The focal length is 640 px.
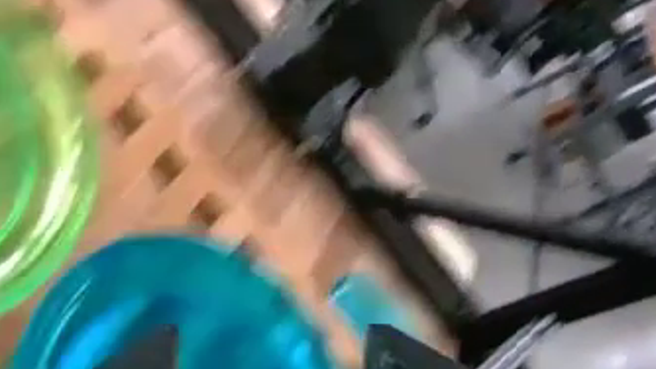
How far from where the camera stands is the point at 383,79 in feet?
2.159

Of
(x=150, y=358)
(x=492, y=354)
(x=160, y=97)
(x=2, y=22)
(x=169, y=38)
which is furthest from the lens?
(x=492, y=354)

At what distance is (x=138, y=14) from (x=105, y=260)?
1.488 feet

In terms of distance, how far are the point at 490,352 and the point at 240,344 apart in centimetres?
61.2

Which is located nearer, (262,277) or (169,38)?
(262,277)

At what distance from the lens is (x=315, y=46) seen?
68.5 cm

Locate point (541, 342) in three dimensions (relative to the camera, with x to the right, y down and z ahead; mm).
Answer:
(248, 189, 788)

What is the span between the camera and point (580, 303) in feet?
2.458

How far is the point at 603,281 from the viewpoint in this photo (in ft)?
2.395

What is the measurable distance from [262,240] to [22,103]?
12.7 cm

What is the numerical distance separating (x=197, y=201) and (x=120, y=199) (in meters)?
0.043

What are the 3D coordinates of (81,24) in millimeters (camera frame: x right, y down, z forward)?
(-106, -69, 267)

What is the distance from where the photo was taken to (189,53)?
25.07 inches

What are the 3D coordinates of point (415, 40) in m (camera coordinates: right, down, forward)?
(0.078, -0.134, 0.635)

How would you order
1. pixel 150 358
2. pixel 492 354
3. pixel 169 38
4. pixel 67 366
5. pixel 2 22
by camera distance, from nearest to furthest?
1. pixel 150 358
2. pixel 67 366
3. pixel 2 22
4. pixel 169 38
5. pixel 492 354

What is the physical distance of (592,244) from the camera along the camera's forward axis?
2.324ft

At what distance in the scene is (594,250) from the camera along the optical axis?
0.711m

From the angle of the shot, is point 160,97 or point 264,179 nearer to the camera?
point 160,97

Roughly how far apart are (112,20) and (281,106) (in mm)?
215

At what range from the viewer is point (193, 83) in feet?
2.026

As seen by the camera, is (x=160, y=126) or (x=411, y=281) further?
(x=411, y=281)

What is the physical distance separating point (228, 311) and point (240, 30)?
537 mm

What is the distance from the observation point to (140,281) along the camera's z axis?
217 mm
